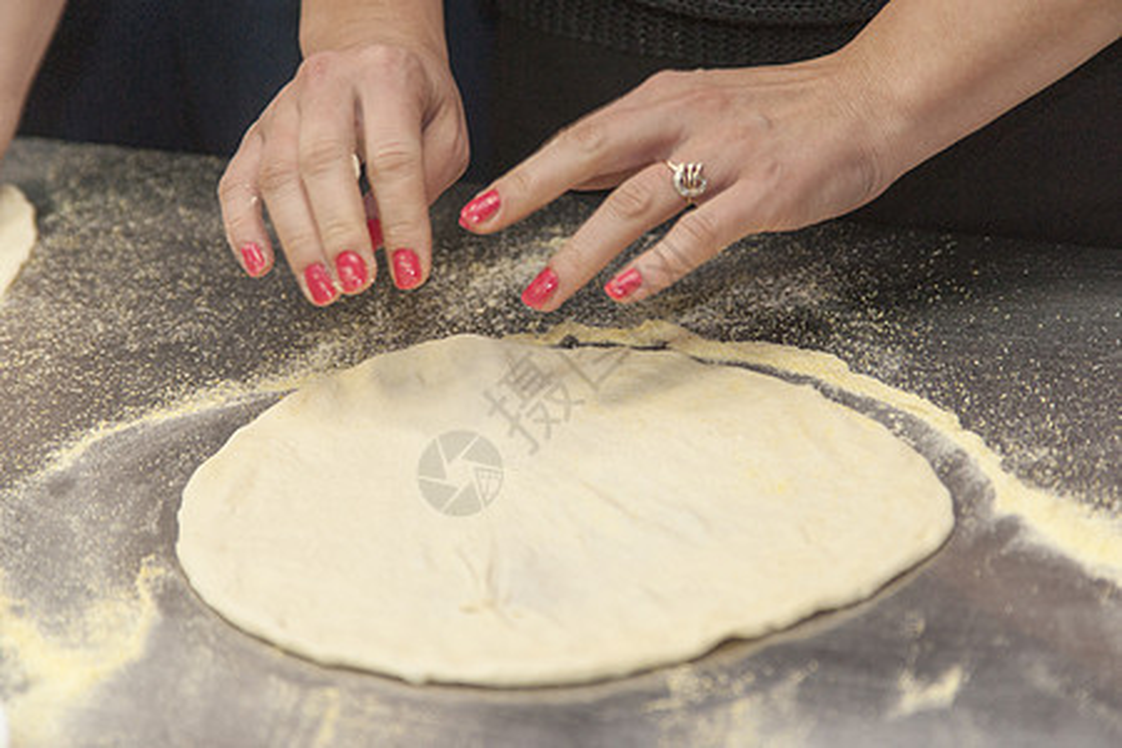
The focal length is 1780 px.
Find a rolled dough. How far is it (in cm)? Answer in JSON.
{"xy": [552, 509], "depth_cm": 65.4}
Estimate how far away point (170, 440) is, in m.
0.72
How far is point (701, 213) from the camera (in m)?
0.69
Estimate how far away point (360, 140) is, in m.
0.74
